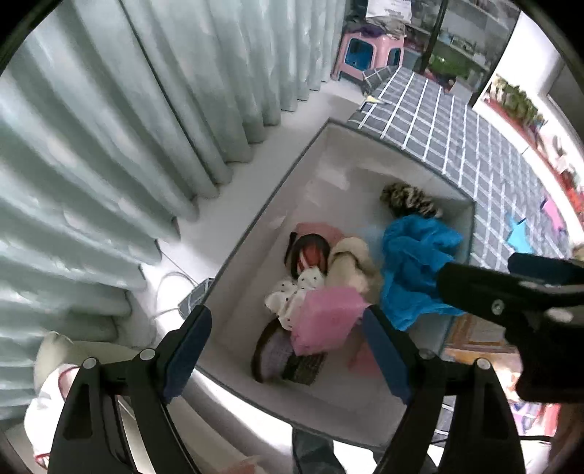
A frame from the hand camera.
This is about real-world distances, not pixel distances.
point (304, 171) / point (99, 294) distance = 32 inches
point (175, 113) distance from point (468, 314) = 30 inches
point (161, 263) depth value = 33 inches
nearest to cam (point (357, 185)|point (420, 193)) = point (420, 193)
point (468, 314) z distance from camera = 8 inches
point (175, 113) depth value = 20 inches
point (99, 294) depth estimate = 23 inches
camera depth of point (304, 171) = 9 inches
